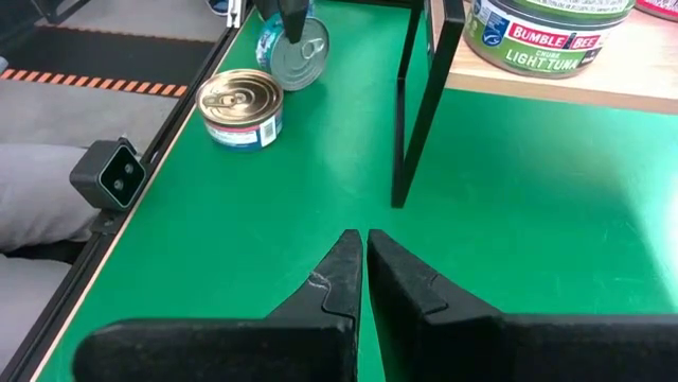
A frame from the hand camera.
[request] Is the point at [409, 191] or is the point at [305, 105] the farther one from the camera?
[reply] The point at [305, 105].
[request] Find the depth of the point at [492, 59]. [centimeters] A rough figure will do.
[reply] 21 cm.
[request] In this image, which is closer: the point at [50, 307] or the point at [199, 119]?
[reply] The point at [50, 307].
[request] From this vantage point, how far off is the point at [28, 255], in centimeters? A rough figure will do.
[reply] 36 cm.
[request] Report the depth value at the point at [50, 353]. [centimeters] A rough figure will do.
[reply] 24 cm.
[request] distance from the point at [28, 255] to the point at [50, 353], in centimeters? A rough figure will do.
[reply] 18 cm.
